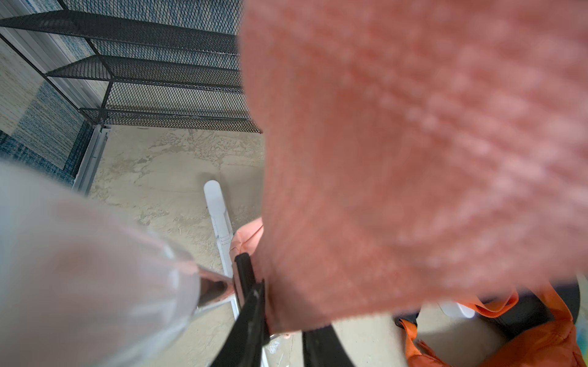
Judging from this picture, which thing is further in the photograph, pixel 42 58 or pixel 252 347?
pixel 42 58

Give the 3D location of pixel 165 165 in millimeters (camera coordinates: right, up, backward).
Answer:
(-263, 27, -457)

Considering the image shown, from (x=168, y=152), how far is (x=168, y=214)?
0.141m

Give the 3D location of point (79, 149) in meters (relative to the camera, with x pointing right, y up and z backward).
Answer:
(-0.462, 0.061, -0.462)

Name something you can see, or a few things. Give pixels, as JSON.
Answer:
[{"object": "blurred strap", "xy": [413, 159]}]

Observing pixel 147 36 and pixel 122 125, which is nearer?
pixel 147 36

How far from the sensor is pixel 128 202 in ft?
1.357

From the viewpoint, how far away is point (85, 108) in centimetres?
43.1

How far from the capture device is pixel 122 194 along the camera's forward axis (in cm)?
41.9

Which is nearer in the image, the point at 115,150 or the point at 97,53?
the point at 97,53

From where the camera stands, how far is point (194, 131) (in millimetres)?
507

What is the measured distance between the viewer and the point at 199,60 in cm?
41.1

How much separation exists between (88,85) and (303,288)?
1.808ft

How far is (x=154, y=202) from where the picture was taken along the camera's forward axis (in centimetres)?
41.9

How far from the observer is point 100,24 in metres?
0.320

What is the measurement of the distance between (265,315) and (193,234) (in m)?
0.361

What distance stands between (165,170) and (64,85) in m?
0.227

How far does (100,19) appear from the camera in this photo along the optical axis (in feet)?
1.064
